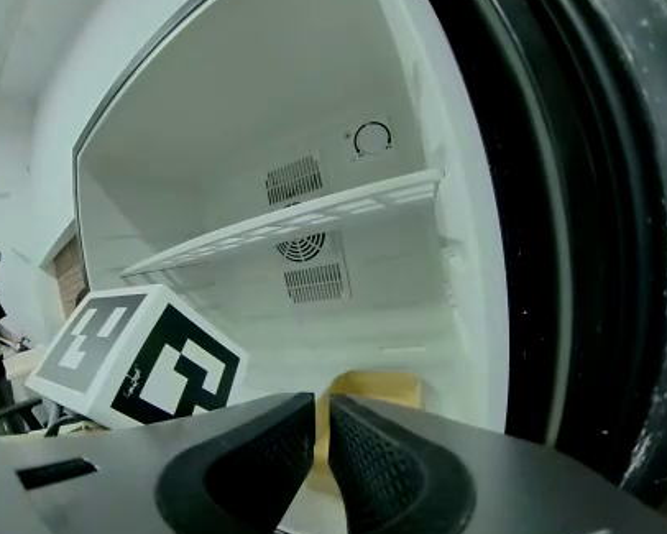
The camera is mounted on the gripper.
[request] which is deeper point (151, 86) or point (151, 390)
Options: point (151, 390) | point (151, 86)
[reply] point (151, 86)
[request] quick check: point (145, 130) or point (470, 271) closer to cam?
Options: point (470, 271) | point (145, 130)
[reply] point (470, 271)
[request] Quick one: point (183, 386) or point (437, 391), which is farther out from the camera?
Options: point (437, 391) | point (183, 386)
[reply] point (437, 391)
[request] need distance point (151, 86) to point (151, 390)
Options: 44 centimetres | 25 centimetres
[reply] 25 centimetres
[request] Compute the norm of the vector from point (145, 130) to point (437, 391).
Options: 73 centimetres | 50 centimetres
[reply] 50 centimetres
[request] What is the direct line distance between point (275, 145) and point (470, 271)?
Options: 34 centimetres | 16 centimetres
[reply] 34 centimetres
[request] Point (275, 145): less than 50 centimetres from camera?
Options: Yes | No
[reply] Yes
